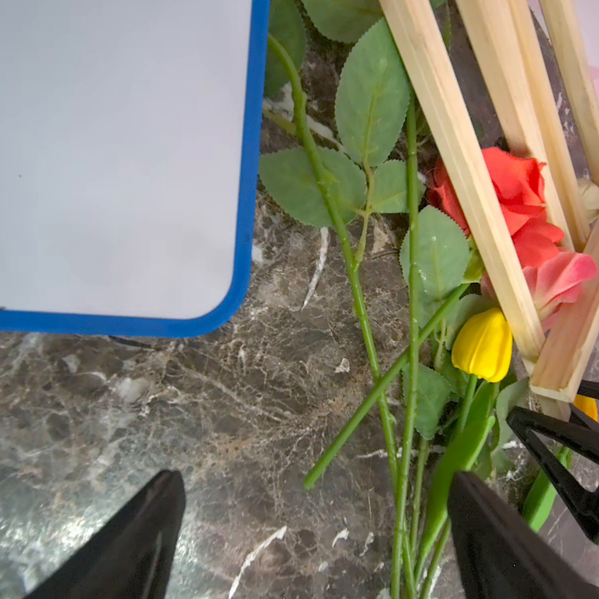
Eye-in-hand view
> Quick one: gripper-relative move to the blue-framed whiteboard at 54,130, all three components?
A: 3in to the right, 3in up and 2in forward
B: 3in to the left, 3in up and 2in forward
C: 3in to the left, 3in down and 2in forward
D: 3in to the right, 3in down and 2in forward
B
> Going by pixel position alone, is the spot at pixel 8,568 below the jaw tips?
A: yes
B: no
A
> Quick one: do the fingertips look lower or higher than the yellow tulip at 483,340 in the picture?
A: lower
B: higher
A
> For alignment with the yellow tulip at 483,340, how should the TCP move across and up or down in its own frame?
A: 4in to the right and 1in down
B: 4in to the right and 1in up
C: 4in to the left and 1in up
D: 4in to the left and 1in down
A
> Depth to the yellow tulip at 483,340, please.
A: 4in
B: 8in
B
